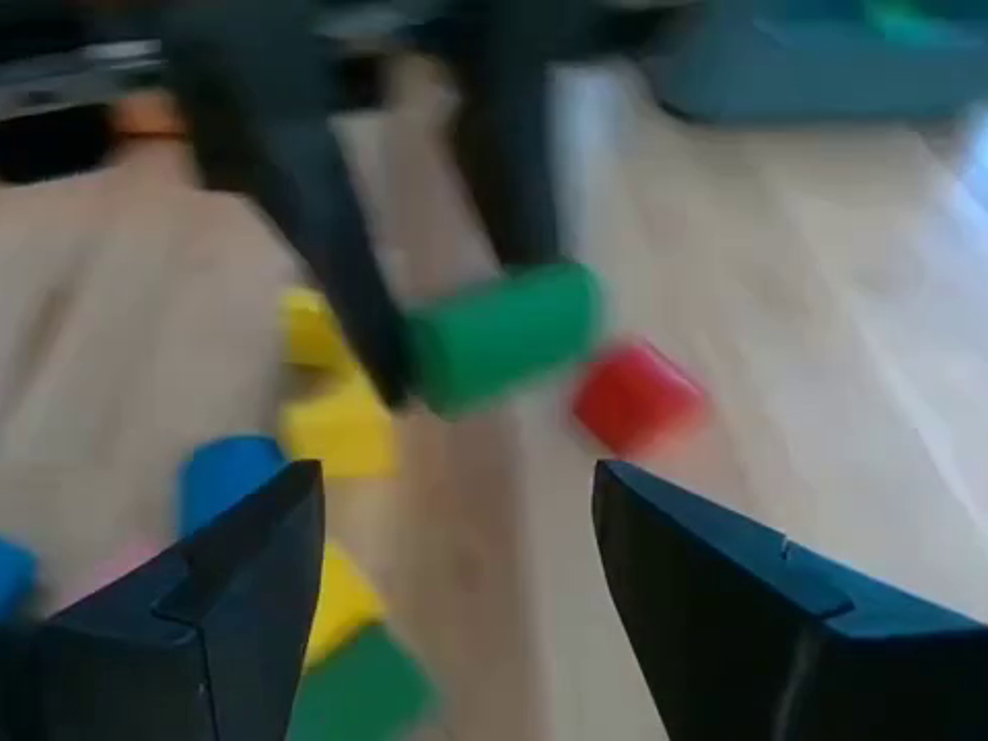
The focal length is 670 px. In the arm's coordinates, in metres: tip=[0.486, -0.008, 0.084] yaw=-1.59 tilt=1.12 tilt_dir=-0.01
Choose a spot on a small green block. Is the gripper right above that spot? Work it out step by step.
Small green block: pixel (365, 698)
Going straight down, the gripper lands at: (449, 679)
Gap right in the picture: about -0.021 m
Gap up in the picture: about -0.009 m
Picture right, in the arm's axes = (cos(yaw), sin(yaw)) = (cos(-1.59), sin(-1.59)) = (-0.019, -1.000)
Picture up, in the arm's axes = (-sin(yaw), cos(yaw)) = (1.000, -0.019)
Move = gap right * picture right + gap up * picture up = -0.021 * (-0.019, -1.000) + (-0.009) * (1.000, -0.019) = (-0.009, 0.021) m
New position = tip + move = (0.486, -0.008) + (-0.009, 0.021) = (0.477, 0.013) m
Distance to move = sqrt((-0.009)^2 + 0.021^2) = 0.023 m
Lined up (within 0.02 m)? 0.023 >= 0.02, so no
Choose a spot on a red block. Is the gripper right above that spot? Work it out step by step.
Red block: pixel (641, 402)
Going straight down, the gripper lands at: (449, 679)
Gap right in the picture: about 0.065 m
Gap up in the picture: about 0.078 m
Picture right, in the arm's axes = (cos(yaw), sin(yaw)) = (cos(-1.59), sin(-1.59)) = (-0.019, -1.000)
Picture up, in the arm's axes = (-sin(yaw), cos(yaw)) = (1.000, -0.019)
Move = gap right * picture right + gap up * picture up = 0.065 * (-0.019, -1.000) + 0.078 * (1.000, -0.019) = (0.077, -0.066) m
New position = tip + move = (0.486, -0.008) + (0.077, -0.066) = (0.563, -0.074) m
Distance to move = sqrt(0.077^2 + (-0.066)^2) = 0.101 m
Lined up (within 0.02 m)? 0.101 >= 0.02, so no
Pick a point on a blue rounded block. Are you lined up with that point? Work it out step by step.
Blue rounded block: pixel (233, 464)
Going straight down, the gripper lands at: (449, 679)
Gap right in the picture: about -0.061 m
Gap up in the picture: about 0.053 m
Picture right, in the arm's axes = (cos(yaw), sin(yaw)) = (cos(-1.59), sin(-1.59)) = (-0.019, -1.000)
Picture up, in the arm's axes = (-sin(yaw), cos(yaw)) = (1.000, -0.019)
Move = gap right * picture right + gap up * picture up = -0.061 * (-0.019, -1.000) + 0.053 * (1.000, -0.019) = (0.054, 0.060) m
New position = tip + move = (0.486, -0.008) + (0.054, 0.060) = (0.540, 0.052) m
Distance to move = sqrt(0.054^2 + 0.060^2) = 0.081 m
Lined up (within 0.02 m)? 0.081 >= 0.02, so no
